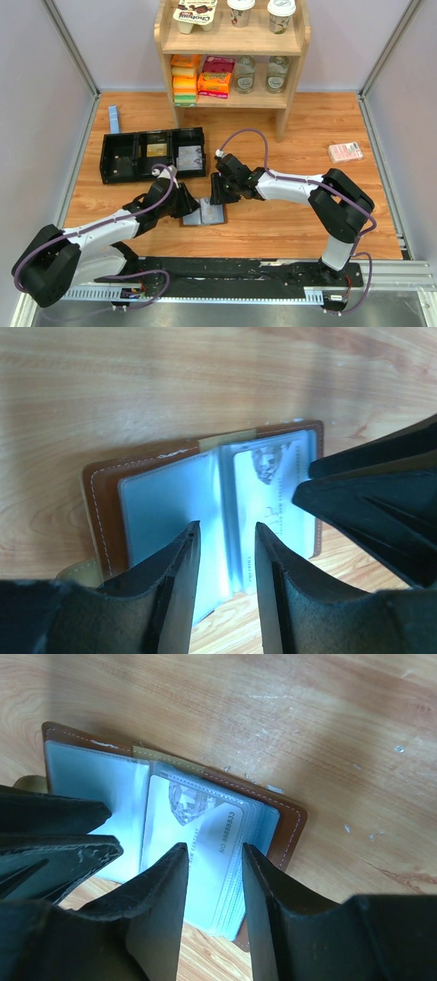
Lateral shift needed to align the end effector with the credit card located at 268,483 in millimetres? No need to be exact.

Right: 25 mm.

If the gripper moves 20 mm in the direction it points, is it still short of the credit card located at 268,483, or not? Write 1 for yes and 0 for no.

1

